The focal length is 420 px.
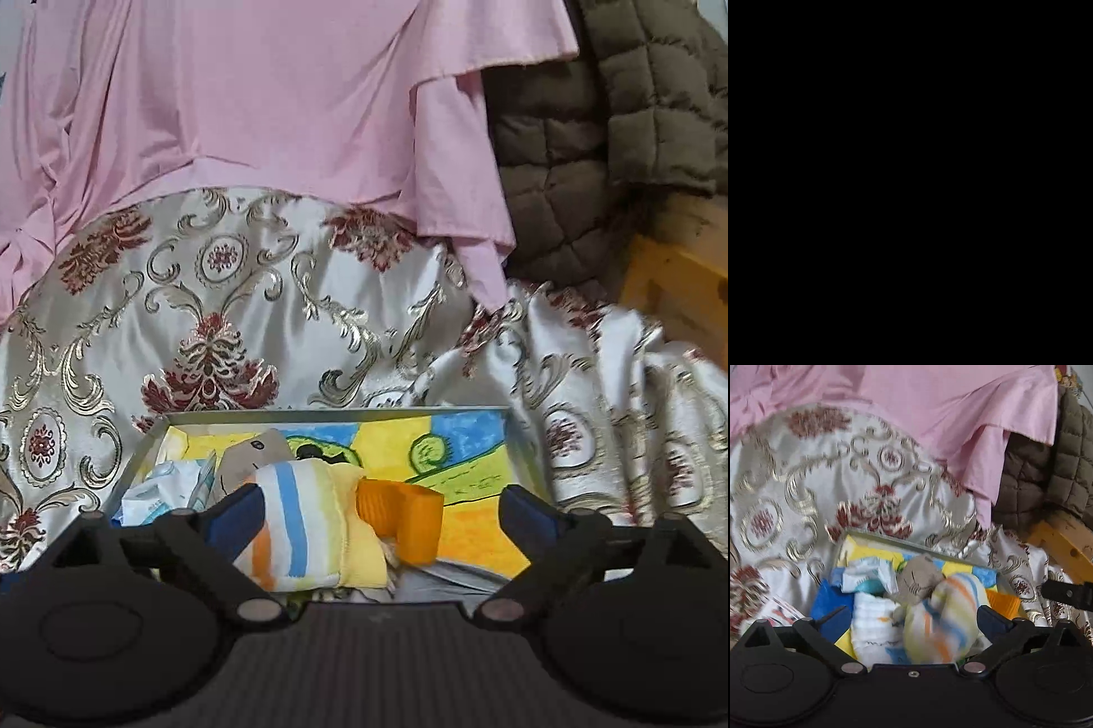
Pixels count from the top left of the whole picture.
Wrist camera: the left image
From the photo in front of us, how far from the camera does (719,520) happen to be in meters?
0.193

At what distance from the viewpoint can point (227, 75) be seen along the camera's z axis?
0.644m

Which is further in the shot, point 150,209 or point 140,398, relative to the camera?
point 150,209

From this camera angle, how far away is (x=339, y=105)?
0.709m

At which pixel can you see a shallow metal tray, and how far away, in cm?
(524, 449), 33.3 cm

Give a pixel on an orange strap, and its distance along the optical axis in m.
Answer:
(404, 519), 0.216 m

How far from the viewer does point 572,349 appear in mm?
377

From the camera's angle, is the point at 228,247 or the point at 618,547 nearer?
the point at 618,547

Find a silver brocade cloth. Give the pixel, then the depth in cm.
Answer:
(221, 312), 42.2 cm

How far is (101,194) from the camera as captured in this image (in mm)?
698

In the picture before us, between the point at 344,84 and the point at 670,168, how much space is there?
2.063 feet

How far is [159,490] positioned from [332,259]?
30.1 centimetres

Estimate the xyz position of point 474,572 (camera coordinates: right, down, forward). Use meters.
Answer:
(0.066, 0.124, 0.220)

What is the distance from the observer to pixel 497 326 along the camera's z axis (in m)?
0.501

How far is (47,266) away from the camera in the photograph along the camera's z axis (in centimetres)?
59.4

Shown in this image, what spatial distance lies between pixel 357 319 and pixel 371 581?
278 millimetres

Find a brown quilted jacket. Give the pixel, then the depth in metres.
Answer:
(629,111), 0.344 metres

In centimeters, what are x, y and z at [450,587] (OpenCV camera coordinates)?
(5.1, 13.2, 21.7)

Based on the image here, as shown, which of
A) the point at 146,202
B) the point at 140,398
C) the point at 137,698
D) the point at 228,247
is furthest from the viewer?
the point at 146,202

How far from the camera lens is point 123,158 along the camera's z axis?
698mm

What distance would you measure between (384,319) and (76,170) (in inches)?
29.79
